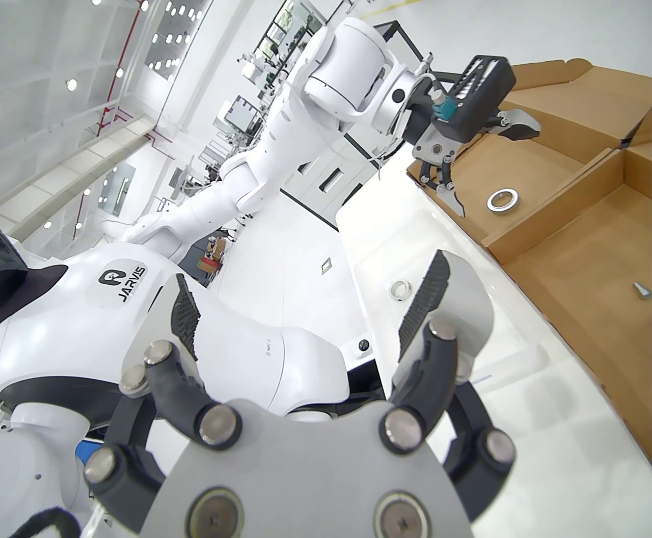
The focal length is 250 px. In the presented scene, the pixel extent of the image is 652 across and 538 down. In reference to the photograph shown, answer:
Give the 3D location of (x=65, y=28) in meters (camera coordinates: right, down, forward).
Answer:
(-3.492, -3.382, 3.083)

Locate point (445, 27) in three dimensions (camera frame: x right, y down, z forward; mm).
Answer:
(1446, -2475, 2341)

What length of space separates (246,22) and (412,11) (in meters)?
2.77

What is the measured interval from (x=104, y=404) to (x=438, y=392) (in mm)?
434

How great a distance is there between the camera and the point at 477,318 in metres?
0.07

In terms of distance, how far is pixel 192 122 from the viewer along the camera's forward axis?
204.92 inches

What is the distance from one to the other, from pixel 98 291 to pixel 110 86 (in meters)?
6.56

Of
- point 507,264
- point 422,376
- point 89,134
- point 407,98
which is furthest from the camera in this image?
point 89,134

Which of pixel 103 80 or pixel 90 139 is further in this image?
pixel 90 139

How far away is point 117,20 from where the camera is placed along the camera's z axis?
380.8 centimetres

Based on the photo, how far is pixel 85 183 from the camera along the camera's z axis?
4.28 m

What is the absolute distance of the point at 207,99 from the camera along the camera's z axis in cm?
488.0

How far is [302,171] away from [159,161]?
602.2 centimetres

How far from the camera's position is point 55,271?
368 mm

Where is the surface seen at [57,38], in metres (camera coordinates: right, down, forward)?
(-3.585, -3.212, 3.069)

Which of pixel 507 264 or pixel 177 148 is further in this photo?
pixel 177 148

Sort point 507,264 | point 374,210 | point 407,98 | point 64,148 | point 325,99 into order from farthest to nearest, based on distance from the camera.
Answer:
point 64,148, point 374,210, point 507,264, point 325,99, point 407,98

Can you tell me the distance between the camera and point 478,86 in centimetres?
18.7

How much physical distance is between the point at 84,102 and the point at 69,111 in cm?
36.7

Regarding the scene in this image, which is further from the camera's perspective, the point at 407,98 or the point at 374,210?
the point at 374,210

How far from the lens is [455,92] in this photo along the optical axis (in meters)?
0.20

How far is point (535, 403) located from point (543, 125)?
460mm

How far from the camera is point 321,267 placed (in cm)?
245.8
